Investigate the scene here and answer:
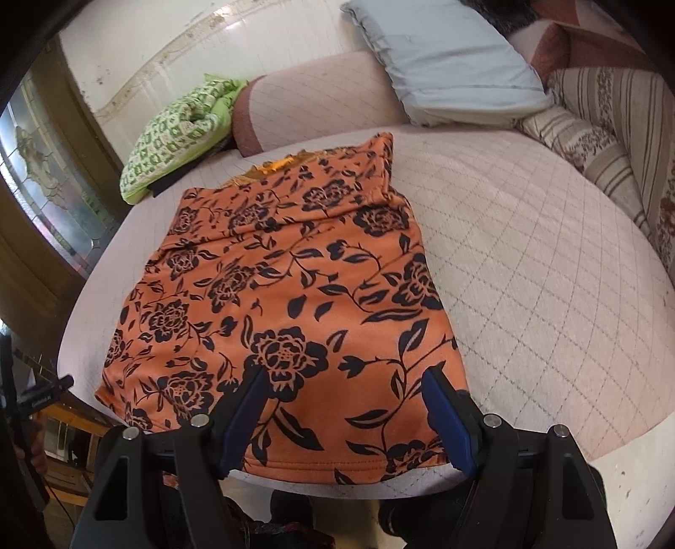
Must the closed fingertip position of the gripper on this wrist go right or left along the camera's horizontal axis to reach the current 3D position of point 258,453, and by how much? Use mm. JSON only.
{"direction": "left", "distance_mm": 70}

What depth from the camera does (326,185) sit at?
37.8 cm

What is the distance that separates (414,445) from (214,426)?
0.148 metres

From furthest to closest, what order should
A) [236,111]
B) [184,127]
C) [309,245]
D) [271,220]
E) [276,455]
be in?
[236,111] > [184,127] > [271,220] > [309,245] > [276,455]

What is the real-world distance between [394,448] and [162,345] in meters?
0.289

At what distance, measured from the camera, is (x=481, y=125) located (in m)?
0.428

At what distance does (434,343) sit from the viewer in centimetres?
19.0

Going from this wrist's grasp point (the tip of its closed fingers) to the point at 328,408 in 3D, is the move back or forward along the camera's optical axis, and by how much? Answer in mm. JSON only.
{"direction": "forward", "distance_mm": 62}

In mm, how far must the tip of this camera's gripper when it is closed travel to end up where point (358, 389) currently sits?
75

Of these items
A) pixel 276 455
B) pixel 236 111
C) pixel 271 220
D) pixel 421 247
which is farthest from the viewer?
pixel 236 111

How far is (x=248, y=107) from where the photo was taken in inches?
22.31

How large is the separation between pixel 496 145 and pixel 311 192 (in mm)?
372

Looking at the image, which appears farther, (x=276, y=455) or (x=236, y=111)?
(x=236, y=111)

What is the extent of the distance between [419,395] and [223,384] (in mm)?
174

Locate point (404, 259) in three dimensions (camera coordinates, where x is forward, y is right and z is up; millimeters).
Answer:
(258, 65, 39)

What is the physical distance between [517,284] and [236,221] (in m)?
0.387

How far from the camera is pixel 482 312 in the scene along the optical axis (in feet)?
0.685

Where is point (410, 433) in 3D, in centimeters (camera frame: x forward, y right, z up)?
(16.8, 5.1, -10.0)

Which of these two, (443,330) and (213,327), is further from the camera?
(213,327)

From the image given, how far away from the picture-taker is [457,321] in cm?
21.1

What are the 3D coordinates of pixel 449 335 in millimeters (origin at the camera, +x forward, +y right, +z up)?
(189, 84, -30)

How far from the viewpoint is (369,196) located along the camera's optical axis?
31.0cm

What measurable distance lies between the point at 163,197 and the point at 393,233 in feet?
2.503

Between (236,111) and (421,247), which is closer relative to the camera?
(421,247)

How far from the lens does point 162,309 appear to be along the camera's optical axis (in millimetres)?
308

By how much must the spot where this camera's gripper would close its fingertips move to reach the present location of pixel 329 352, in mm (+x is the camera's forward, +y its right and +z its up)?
(88, -11, -10)

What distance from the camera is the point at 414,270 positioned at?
237 mm
